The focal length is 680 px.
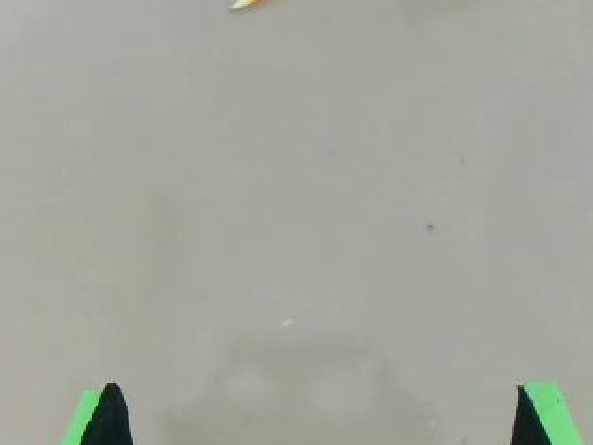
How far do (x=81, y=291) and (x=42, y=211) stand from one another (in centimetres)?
6.2

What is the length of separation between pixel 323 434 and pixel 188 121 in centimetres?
22.4

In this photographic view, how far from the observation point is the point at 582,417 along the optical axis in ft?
1.357

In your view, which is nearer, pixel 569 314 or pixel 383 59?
pixel 569 314

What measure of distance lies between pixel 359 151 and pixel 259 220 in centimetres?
8.2

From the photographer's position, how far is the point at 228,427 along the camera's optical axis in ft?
1.339

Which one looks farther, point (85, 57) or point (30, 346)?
point (85, 57)

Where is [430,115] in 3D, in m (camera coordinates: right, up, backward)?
(0.092, 0.074, -0.460)

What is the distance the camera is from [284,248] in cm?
43.5

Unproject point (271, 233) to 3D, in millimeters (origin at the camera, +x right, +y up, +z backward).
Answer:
(-16, -7, -437)

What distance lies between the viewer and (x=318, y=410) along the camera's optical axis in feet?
1.352

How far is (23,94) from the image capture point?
45.5 cm

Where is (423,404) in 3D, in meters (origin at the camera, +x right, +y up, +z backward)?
(0.079, -0.115, -0.414)

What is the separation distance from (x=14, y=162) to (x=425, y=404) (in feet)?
1.046

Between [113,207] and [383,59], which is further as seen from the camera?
[383,59]

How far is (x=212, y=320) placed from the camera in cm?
42.3

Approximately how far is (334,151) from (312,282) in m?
0.089

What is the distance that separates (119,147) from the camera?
1.468ft

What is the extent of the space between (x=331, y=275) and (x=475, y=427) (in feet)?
0.445

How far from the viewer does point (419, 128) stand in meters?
0.457

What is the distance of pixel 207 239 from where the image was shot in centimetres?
43.5
